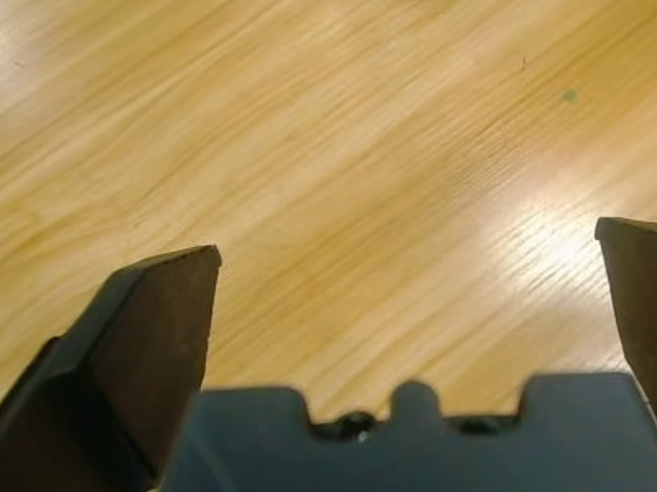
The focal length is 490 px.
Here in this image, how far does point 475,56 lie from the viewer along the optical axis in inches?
11.00

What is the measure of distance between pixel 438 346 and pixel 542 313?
0.061m

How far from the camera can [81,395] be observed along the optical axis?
7.9 centimetres

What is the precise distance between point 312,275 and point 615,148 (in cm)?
18.7

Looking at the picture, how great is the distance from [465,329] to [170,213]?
0.170 metres

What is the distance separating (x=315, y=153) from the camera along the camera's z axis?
0.277m

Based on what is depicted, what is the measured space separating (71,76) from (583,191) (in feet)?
0.945

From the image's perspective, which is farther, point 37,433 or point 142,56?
point 142,56

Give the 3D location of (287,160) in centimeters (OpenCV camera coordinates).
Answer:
(-2.2, -4.6, 27.8)

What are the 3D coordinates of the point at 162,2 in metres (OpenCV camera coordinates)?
(-0.090, -0.134, 0.297)

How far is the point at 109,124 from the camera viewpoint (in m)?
0.288

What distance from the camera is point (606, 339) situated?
0.249 meters

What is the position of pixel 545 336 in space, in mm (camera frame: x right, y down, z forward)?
(119, 49, 252)

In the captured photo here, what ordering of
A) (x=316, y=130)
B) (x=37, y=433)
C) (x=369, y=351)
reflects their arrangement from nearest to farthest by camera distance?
(x=37, y=433)
(x=369, y=351)
(x=316, y=130)

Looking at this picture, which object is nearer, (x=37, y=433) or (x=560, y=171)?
(x=37, y=433)

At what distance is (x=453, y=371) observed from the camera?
9.95 inches

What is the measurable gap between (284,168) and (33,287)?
14.3 cm

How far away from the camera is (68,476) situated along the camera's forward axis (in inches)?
3.08

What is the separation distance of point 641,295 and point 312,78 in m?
0.229

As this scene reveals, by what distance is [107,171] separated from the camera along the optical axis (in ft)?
0.931

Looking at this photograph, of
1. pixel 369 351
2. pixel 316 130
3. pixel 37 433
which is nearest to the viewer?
pixel 37 433

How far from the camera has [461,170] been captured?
270 millimetres
